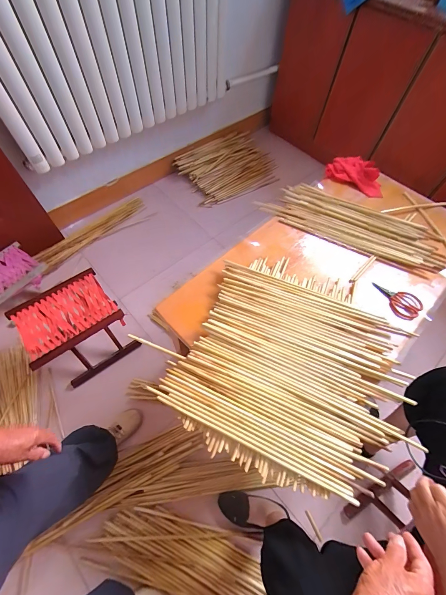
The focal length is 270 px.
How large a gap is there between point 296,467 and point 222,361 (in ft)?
0.934

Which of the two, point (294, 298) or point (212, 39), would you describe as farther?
point (212, 39)

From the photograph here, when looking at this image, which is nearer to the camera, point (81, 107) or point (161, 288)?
point (161, 288)

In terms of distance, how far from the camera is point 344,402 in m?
0.648

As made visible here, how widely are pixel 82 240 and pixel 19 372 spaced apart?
0.675 meters

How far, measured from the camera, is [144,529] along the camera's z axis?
82.6 centimetres

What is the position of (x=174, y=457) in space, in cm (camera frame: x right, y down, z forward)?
(-17.0, 55.6, 92.8)

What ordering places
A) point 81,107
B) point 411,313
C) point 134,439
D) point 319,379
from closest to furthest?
point 319,379, point 411,313, point 134,439, point 81,107

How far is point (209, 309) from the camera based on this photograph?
0.758m

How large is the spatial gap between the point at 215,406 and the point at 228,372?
8.7 cm

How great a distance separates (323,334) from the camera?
2.410ft

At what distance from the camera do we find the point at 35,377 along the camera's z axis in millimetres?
1049

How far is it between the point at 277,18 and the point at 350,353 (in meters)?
1.473

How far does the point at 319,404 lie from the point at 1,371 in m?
1.181

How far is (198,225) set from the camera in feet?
4.866

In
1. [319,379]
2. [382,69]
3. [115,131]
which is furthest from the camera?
[115,131]

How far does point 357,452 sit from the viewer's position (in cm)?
59.2

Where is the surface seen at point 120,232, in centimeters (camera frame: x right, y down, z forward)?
(-54.6, -34.8, 142.4)

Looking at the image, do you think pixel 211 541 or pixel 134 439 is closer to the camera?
pixel 211 541

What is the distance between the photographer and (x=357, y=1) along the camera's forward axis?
949 mm

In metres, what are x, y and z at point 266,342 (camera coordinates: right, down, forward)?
(0.117, 0.122, 0.722)

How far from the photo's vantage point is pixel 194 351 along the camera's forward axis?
2.290 ft

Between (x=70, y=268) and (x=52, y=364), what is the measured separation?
49.1 centimetres
